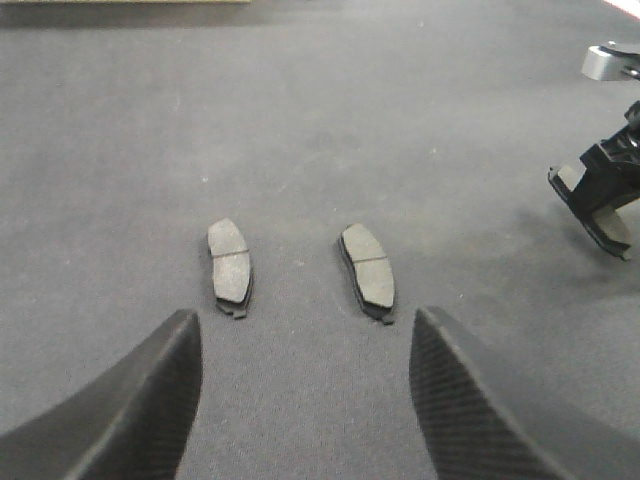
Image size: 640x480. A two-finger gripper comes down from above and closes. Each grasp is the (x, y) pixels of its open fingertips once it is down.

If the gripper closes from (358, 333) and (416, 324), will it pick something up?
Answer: No

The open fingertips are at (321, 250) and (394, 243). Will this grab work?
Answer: Yes

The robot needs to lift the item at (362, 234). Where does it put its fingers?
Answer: [[338, 273], [398, 266]]

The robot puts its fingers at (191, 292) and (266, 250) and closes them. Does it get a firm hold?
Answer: Yes

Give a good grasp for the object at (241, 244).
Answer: [[201, 270], [261, 262]]

